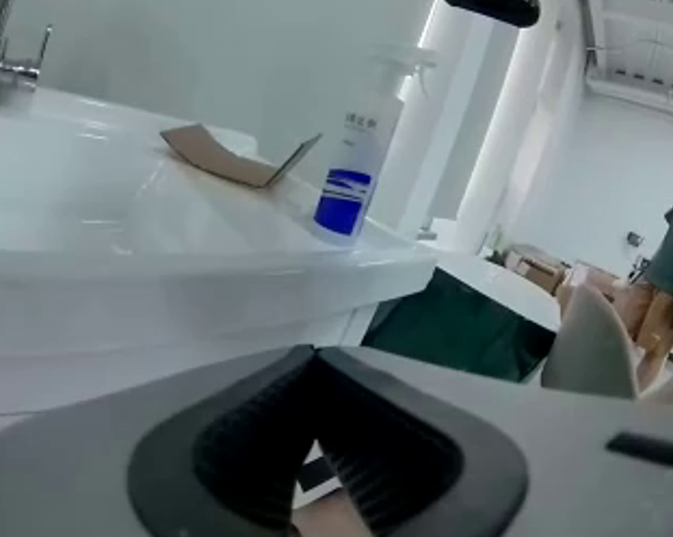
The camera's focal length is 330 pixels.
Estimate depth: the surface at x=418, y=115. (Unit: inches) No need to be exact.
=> 49
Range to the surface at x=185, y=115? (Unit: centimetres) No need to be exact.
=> 72
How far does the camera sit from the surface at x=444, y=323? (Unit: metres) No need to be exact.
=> 0.92
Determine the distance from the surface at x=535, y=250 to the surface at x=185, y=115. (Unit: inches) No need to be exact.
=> 128
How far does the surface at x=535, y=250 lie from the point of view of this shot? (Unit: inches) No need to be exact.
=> 117
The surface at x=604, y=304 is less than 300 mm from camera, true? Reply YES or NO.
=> NO.
